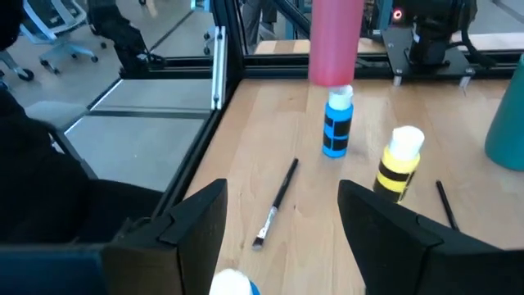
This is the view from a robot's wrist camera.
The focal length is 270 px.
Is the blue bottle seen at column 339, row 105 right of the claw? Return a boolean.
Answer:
True
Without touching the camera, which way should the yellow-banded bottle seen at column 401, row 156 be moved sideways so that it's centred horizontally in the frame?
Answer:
Left
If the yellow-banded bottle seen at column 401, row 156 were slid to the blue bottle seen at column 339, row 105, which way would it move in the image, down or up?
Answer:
Up
